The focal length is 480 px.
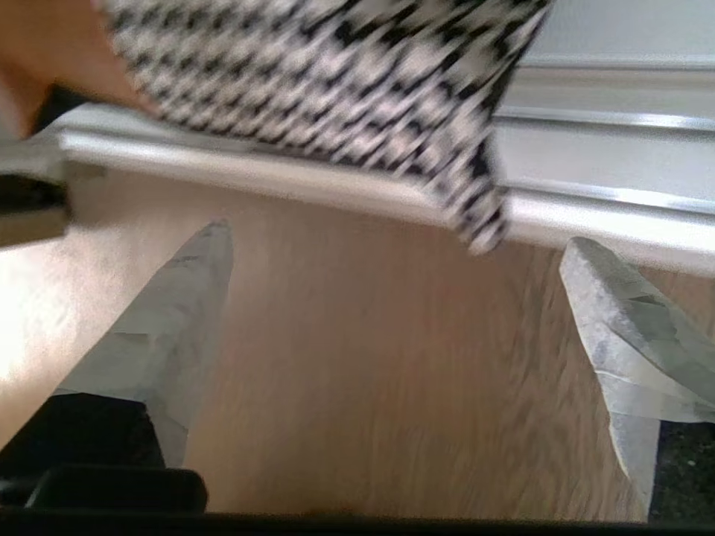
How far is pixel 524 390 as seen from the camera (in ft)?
1.341

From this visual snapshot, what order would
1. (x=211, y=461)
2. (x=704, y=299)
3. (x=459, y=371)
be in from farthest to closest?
(x=211, y=461), (x=459, y=371), (x=704, y=299)

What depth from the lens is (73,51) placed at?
296 mm

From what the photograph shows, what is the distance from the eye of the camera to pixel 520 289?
1.279ft

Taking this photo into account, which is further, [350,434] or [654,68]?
[350,434]

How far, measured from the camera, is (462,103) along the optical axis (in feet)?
0.576

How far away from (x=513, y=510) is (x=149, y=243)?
0.516m

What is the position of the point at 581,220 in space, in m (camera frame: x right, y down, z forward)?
(0.135, -0.028, 0.290)

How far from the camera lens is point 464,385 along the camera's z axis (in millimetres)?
437

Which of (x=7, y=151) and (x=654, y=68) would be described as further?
(x=7, y=151)

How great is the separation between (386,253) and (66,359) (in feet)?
2.160

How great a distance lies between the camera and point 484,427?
1.435 ft

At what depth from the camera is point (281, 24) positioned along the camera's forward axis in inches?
7.76

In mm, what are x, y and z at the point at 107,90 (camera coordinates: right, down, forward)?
(-161, -114, 308)

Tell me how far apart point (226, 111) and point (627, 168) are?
222mm

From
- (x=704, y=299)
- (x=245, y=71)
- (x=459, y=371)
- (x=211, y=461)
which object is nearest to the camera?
(x=245, y=71)

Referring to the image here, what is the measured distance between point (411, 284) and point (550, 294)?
120 millimetres

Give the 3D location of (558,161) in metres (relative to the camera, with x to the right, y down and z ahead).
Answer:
(0.119, -0.063, 0.285)

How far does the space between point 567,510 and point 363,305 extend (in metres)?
0.255

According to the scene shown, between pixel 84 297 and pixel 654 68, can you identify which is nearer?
pixel 654 68

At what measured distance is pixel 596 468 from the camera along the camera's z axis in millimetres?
394

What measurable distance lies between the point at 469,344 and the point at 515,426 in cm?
8.3

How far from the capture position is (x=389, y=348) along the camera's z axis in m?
0.470
